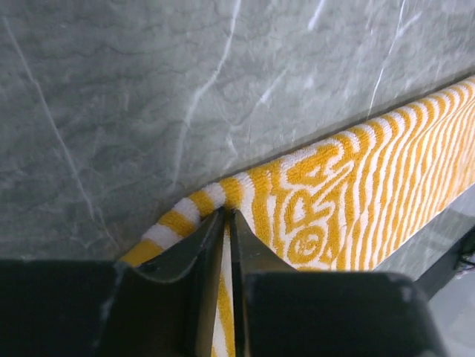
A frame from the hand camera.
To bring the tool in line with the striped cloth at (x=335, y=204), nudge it right.
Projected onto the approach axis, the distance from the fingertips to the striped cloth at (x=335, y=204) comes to 35mm.
